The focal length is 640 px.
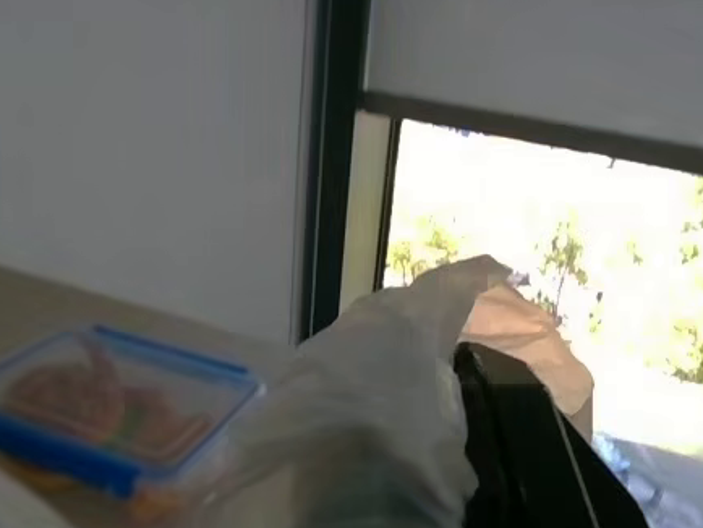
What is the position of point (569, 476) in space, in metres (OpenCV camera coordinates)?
(0.022, 0.022, 0.064)

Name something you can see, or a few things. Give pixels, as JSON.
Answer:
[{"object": "blue-lidded clear food box", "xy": [109, 405]}]

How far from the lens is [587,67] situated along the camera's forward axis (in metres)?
0.800

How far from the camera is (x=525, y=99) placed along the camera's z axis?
840mm

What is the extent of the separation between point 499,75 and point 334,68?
0.216 m

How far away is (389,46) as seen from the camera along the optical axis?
2.897 feet

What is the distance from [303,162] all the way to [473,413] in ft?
2.598

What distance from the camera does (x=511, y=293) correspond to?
0.388 ft

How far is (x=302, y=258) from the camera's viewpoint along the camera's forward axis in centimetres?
87.4

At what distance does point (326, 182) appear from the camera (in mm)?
871

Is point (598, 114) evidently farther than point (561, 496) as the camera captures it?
Yes

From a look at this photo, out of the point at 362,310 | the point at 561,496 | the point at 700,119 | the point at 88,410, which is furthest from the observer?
the point at 700,119

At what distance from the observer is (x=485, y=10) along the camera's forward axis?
826mm

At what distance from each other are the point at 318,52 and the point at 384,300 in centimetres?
78.4

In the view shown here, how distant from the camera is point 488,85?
0.852m

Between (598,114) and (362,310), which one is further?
(598,114)

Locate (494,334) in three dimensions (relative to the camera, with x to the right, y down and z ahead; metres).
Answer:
(0.026, 0.013, 0.113)

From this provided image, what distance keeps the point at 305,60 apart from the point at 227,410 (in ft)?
1.640
